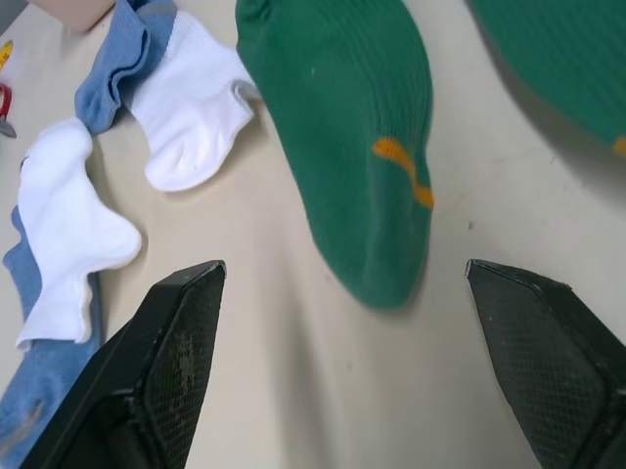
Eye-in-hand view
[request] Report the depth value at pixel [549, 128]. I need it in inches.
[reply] 4.7 in.
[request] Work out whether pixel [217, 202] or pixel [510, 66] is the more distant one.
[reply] Pixel [217, 202].
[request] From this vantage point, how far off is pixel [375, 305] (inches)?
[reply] 5.0 in.
